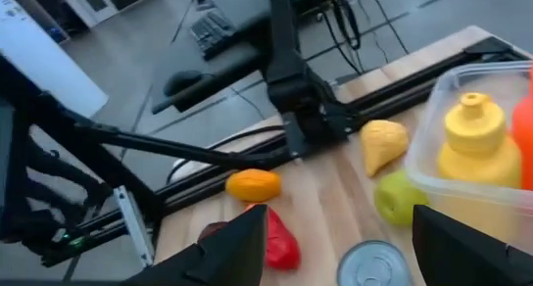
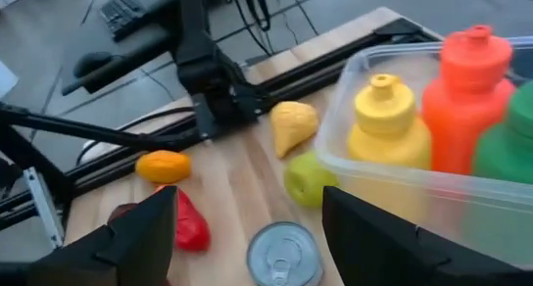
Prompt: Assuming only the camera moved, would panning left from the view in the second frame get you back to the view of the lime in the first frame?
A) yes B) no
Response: A

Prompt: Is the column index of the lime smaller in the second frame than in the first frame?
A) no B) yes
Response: B

